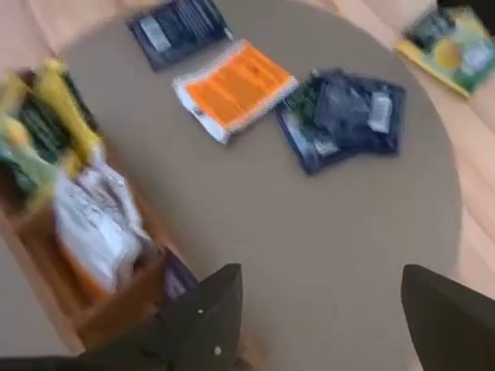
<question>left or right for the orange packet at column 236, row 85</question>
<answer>left</answer>
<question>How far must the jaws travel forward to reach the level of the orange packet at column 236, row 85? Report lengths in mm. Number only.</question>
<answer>227</answer>
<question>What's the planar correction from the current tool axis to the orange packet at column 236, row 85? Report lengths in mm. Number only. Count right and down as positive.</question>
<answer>-54, -45</answer>
